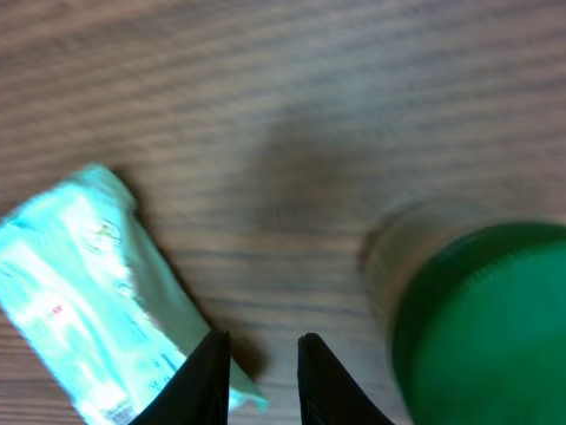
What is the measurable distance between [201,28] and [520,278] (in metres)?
0.145

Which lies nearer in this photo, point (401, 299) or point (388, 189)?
point (401, 299)

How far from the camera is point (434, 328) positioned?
84mm

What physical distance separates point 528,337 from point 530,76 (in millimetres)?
117

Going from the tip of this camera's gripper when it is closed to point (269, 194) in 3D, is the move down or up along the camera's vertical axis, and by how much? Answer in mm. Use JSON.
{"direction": "up", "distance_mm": 42}

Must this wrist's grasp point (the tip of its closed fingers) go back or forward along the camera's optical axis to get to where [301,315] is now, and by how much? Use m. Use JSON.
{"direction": "forward", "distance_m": 0.075}

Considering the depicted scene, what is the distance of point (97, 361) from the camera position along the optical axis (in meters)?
0.155

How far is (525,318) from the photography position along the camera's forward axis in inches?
3.08

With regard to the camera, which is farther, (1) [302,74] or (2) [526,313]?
(1) [302,74]

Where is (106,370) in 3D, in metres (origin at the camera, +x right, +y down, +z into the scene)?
(-0.073, 0.065, 0.155)

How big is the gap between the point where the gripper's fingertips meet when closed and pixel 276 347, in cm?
8.3

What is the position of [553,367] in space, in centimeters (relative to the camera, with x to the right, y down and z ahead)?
(5.2, 3.0, 7.5)

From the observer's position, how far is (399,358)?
9.7 cm

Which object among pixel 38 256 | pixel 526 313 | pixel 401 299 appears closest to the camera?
pixel 526 313

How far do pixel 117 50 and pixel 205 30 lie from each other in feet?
0.130

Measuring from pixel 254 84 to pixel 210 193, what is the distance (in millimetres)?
49

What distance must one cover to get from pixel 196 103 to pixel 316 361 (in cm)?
12.3

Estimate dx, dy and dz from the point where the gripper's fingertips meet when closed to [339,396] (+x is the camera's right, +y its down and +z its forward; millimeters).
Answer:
(13, -4, -32)

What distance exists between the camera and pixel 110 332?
151 mm

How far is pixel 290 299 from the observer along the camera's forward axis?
0.556 ft

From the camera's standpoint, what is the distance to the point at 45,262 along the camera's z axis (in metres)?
0.150

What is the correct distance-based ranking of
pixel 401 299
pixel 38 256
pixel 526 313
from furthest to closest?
pixel 38 256
pixel 401 299
pixel 526 313

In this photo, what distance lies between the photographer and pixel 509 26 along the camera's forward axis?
0.149 meters

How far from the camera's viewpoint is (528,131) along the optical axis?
0.503ft

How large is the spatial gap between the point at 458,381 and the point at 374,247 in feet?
0.275

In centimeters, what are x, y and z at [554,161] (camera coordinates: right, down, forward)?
(10.7, -2.0, 15.4)

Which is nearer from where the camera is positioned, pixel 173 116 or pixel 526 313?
pixel 526 313
